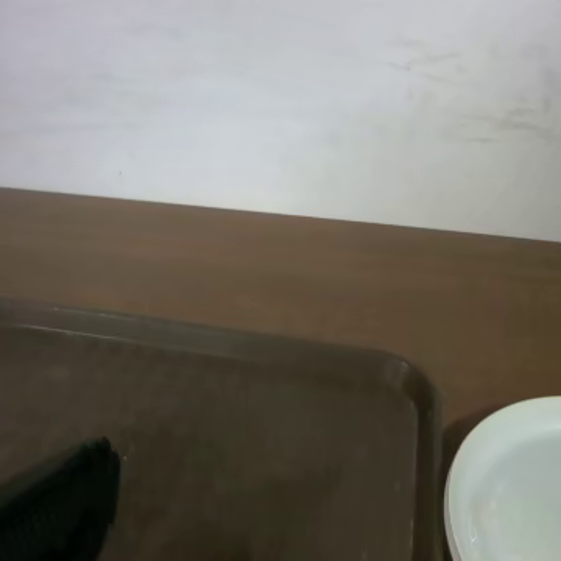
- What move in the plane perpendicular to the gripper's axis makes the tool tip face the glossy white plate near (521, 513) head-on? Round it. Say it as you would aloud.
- Right: nine centimetres / down: sixteen centimetres
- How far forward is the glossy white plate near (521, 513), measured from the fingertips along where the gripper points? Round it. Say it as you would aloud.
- Twelve centimetres
